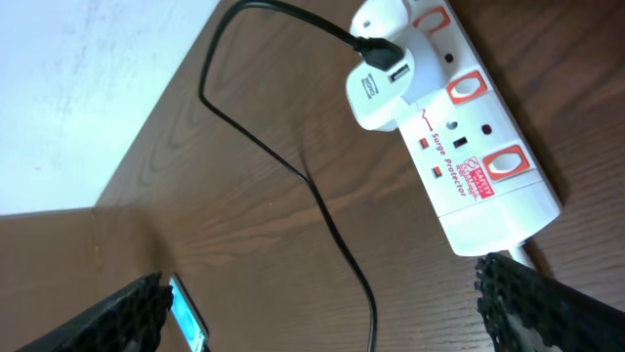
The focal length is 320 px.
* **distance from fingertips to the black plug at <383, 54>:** 146 millimeters
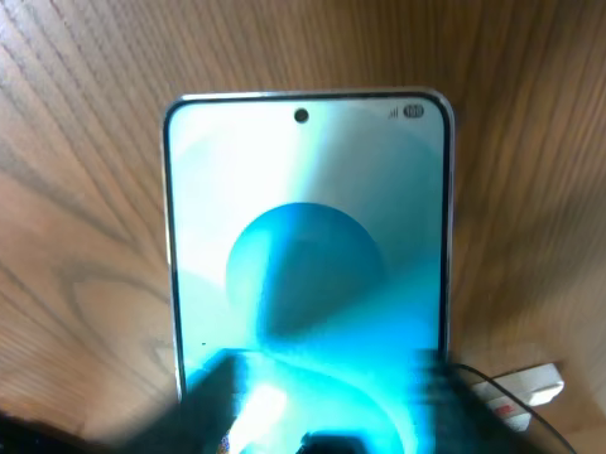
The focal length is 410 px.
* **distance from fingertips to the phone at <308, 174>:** 47 millimeters
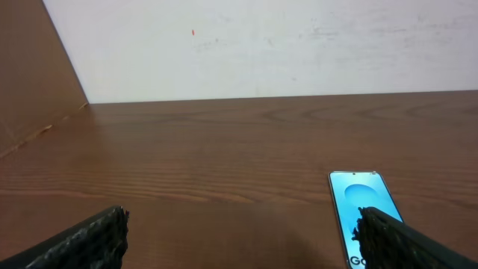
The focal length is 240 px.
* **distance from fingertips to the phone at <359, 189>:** 276 millimeters
